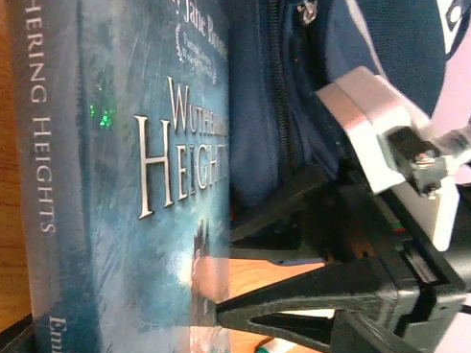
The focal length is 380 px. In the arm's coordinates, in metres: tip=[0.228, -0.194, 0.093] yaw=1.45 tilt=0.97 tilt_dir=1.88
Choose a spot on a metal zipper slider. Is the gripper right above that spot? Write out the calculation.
Metal zipper slider: at (307, 8)
Going straight down, the gripper lands at: (160, 322)
Gap right in the image ≈ 0.131 m
Gap up in the image ≈ 0.129 m
Image right, in the arm's axes = (cos(yaw), sin(yaw)) = (cos(1.45), sin(1.45)) = (0.121, 0.993)
Image up, in the arm's axes = (-sin(yaw), cos(yaw)) = (-0.993, 0.121)
Move = gap right × image right + gap up × image up = 0.131 × (0.121, 0.993) + 0.129 × (-0.993, 0.121) = (-0.112, 0.146) m
Goal = tip + move = (0.228, -0.194) + (-0.112, 0.146) = (0.116, -0.048) m
Distance to move = √((-0.112)² + 0.146²) = 0.184 m
Lined up (within 0.02 m)? 0.184 ≥ 0.02, so no
